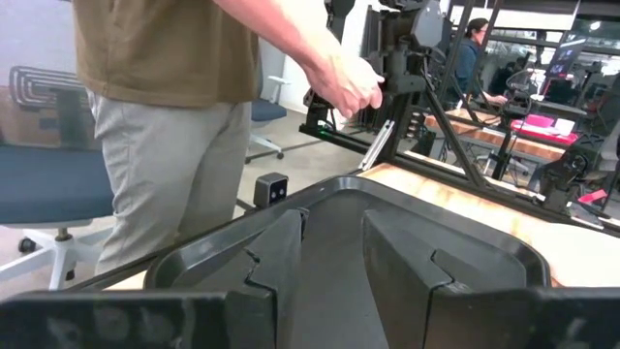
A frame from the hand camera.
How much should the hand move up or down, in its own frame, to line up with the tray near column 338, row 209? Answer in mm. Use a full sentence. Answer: The TCP, moving up or down in the tool frame to center on the tray near column 338, row 209, needs to go 175 mm down.
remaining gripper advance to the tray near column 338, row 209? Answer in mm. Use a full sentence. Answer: The fingertips would draw even with the tray near column 338, row 209 after a forward move of 362 mm.
